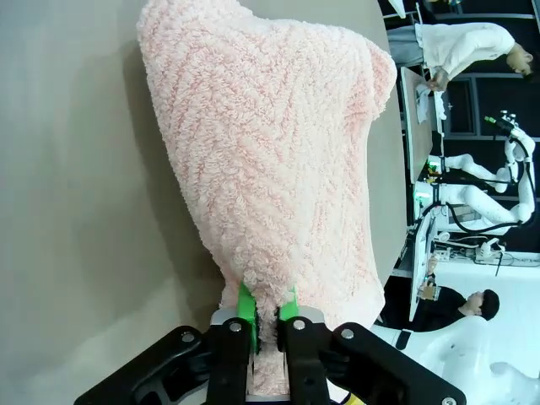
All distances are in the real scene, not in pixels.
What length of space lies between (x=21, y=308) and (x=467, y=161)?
96.02 inches

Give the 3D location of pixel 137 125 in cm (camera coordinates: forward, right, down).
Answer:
(14.2, -6.7, -4.2)

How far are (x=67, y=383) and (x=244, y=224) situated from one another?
0.388 ft

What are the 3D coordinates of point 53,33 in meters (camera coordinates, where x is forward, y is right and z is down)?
(0.097, -0.097, -0.078)

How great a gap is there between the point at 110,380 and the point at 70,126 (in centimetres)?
10.4

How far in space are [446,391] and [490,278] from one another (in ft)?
13.881

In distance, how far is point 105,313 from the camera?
129 millimetres

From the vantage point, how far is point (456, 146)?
3422 mm

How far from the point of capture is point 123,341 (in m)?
0.136

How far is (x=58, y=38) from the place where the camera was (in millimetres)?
99

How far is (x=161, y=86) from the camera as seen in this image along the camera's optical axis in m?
0.114

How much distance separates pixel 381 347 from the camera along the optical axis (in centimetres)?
9.2

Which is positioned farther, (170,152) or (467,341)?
(467,341)

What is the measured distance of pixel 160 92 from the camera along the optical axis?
11.5 centimetres

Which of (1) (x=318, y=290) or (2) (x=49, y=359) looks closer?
(2) (x=49, y=359)

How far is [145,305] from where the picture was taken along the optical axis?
14.8 centimetres

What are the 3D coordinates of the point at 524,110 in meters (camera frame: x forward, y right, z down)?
(2.711, 3.160, -1.198)

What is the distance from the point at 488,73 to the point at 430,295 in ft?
9.850

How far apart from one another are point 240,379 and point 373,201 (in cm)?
41.9

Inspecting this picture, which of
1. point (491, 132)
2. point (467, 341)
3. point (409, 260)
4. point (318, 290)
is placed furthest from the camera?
point (491, 132)

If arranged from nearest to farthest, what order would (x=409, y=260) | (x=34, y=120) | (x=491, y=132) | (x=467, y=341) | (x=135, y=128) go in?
(x=34, y=120)
(x=135, y=128)
(x=467, y=341)
(x=409, y=260)
(x=491, y=132)

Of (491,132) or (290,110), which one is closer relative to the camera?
(290,110)

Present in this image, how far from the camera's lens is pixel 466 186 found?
1423mm
